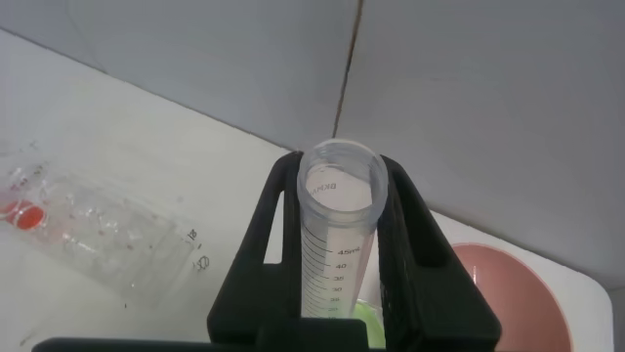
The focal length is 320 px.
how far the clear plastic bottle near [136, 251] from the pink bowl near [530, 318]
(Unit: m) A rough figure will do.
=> Roughly 0.44 m
